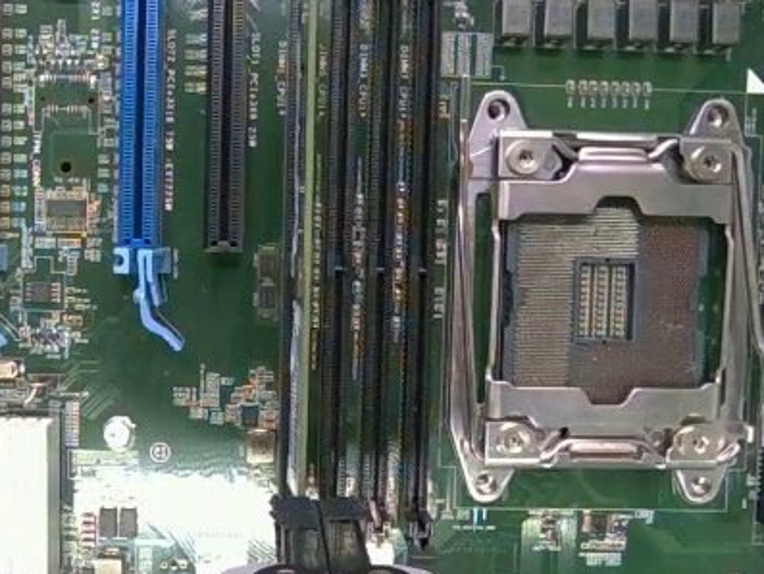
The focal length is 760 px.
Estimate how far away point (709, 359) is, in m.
0.19
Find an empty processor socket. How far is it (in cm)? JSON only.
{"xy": [611, 320], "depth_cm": 19.0}
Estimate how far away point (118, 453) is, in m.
0.19
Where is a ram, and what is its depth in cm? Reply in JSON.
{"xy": [306, 201], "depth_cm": 18.4}
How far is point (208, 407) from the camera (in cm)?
19.1
